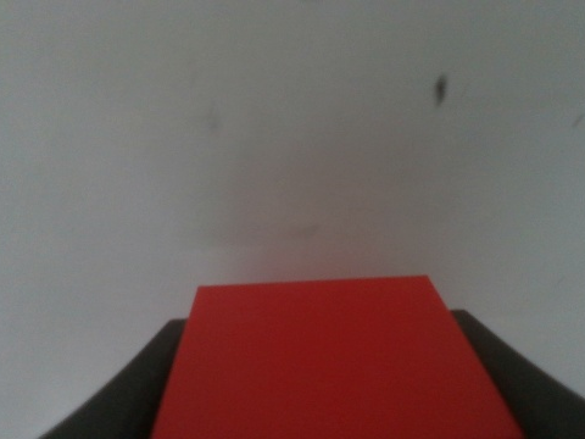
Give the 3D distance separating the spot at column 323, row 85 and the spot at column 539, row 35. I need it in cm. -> about 4.9 centimetres
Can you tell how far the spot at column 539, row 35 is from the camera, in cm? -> about 12.1 centimetres
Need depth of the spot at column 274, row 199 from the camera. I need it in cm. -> about 13.1 centimetres
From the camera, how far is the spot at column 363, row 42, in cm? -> about 11.9 centimetres
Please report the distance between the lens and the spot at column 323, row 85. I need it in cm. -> about 12.2 centimetres
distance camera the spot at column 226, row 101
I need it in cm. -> about 12.2 centimetres
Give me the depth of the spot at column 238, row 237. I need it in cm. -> about 13.3 centimetres
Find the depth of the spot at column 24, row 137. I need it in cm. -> about 12.2 centimetres
